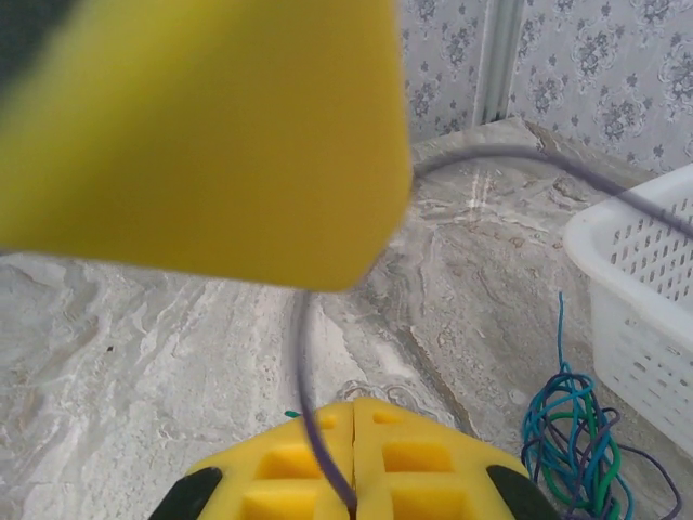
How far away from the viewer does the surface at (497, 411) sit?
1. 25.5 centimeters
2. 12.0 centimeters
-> 1
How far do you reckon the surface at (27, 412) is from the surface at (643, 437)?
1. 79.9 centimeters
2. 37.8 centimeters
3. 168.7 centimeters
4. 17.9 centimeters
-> 2
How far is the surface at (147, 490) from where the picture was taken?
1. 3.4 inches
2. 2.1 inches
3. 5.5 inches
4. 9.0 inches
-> 4
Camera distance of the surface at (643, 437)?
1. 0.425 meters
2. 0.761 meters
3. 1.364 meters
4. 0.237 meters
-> 4
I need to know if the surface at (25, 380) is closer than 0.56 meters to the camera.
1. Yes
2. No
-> 1
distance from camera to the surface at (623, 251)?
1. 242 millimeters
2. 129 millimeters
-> 1
